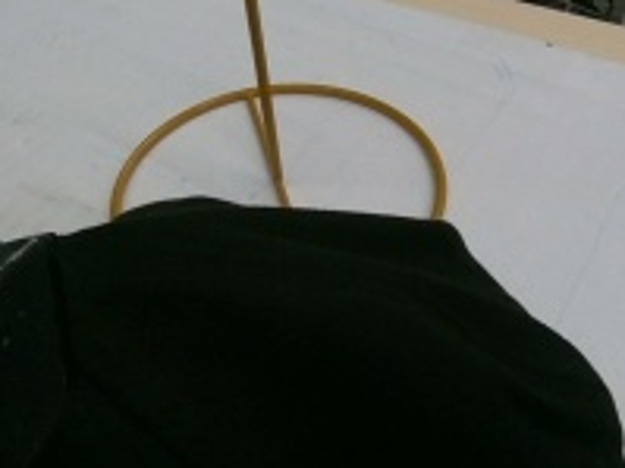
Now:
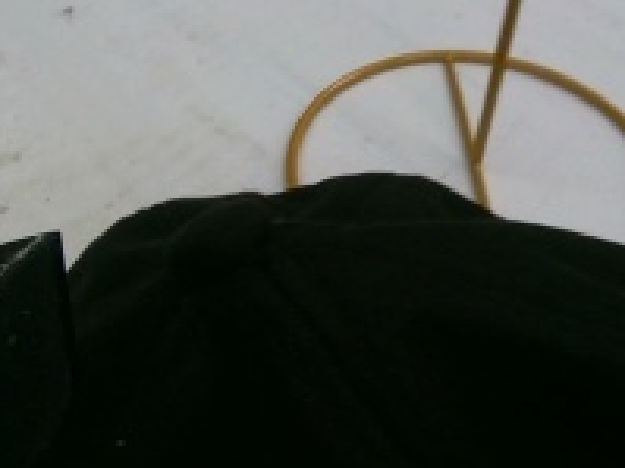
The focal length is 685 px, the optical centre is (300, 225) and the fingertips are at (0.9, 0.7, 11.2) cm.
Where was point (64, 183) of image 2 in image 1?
out of view
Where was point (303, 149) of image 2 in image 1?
[125, 199]
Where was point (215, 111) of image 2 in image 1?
[43, 182]
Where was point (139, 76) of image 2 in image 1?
out of view
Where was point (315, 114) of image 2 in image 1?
[135, 167]
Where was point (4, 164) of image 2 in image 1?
out of view
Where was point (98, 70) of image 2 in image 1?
out of view
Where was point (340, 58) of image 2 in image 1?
[154, 113]
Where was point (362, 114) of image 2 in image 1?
[177, 158]
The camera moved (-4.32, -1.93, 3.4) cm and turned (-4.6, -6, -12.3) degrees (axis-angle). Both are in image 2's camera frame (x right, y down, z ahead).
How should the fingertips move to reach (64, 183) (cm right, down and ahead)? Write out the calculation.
Same point in image 1: out of view, so can't triangulate
Depth by eye ≈ 28.9 cm
Right of the camera = (x − centre x) × depth / focal length = (64 − 300) × 28.9 / 685 = -10.0 cm
Down from the camera = (y − centre y) × depth / focal length = (183 − 225) × 28.9 / 685 = -1.8 cm
Offset = (right, down, depth) − fingertips = (-10.0, -1.8, 28.9) − (0.9, 0.7, 11.2) = (-10.9, -2.5, 17.7) cm
Is that point where the fingertips would close? no
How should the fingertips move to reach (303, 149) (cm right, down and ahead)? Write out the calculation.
Same point in image 1: (125, 199)
Lens distortion: small
Corrected for the turn = (125, 199) rotated by (4.6, 6, 12.3) degrees = (213, 116)
Parallax in x = 213 − 303 = -90 px
Pixels from centre = 213 − 300 = -87 px
Depth = (focal length × move right − pixels from centre × move ahead) / parallax = (685 × (-4.32) − (-87) × 3.4) / (-90) = (-2959.2 − (-295.8)) / (-90) = -2663.4 / (-90) = 29.6 cm
Right of the camera = (x − centre x) × depth / focal length = (303 − 300) × 29.6 / 685 = 0.1 cm
Down from the camera = (y − centre y) × depth / focal length = (149 − 225) × 29.6 / 685 = -3.3 cm
Offset = (right, down, depth) − fingertips = (0.1, -3.3, 29.6) − (0.9, 0.7, 11.2) = (-0.8, -4.0, 18.4) cm
Is that point where the fingertips would close? no
